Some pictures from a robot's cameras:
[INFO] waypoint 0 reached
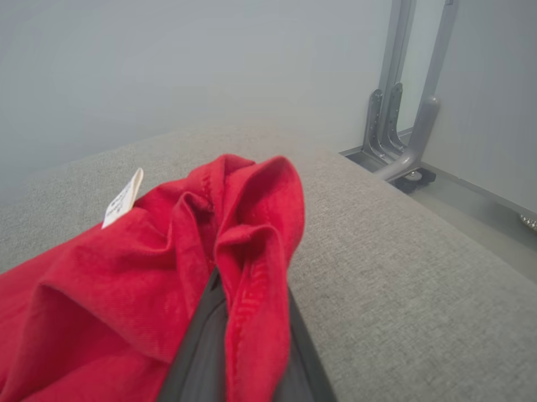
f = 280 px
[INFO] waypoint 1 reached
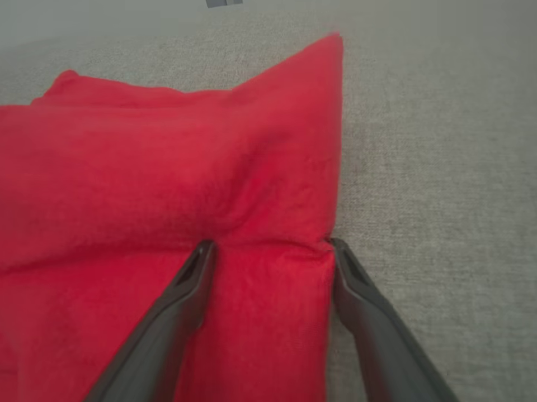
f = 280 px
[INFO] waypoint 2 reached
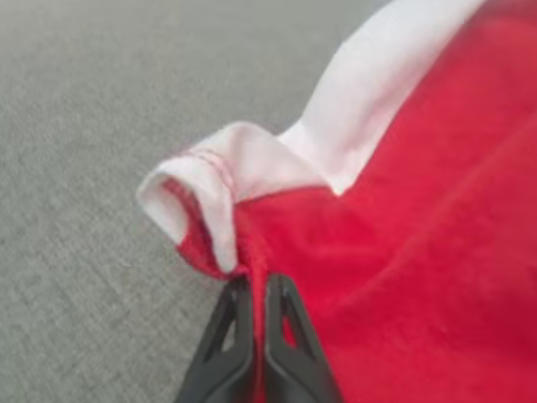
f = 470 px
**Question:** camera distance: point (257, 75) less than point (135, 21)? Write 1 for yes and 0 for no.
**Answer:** 1

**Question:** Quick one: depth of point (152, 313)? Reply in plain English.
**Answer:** Seen from the camera, point (152, 313) lies at a depth of 0.144 meters.

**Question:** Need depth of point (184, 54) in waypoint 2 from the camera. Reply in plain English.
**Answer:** Along the camera's viewing axis, point (184, 54) in waypoint 2 is 0.281 meters out.

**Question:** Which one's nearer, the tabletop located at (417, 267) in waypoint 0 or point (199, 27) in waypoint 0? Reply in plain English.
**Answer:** Out of the tabletop located at (417, 267) in waypoint 0 and point (199, 27) in waypoint 0, closest to the camera is the tabletop located at (417, 267) in waypoint 0.

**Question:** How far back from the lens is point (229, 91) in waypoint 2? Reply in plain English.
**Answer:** The z-distance from the camera to point (229, 91) in waypoint 2 is 0.245 meters.

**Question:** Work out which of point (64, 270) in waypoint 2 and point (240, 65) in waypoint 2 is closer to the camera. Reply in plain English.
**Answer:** Between point (64, 270) in waypoint 2 and point (240, 65) in waypoint 2, the one closer to the camera is point (64, 270) in waypoint 2.

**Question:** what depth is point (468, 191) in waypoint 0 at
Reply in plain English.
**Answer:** Point (468, 191) in waypoint 0 appears at a camera distance of 0.763 meters.

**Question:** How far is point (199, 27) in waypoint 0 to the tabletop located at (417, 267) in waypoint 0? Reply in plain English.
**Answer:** distance from point (199, 27) in waypoint 0 to the tabletop located at (417, 267) in waypoint 0 is roughly 0.575 meters

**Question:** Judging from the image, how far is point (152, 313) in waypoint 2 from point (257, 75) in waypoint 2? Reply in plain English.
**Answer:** The distance of point (152, 313) in waypoint 2 from point (257, 75) in waypoint 2 is about 0.153 meters.

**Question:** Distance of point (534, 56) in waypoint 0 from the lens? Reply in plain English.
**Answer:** Point (534, 56) in waypoint 0 is at a depth of 0.483 meters.

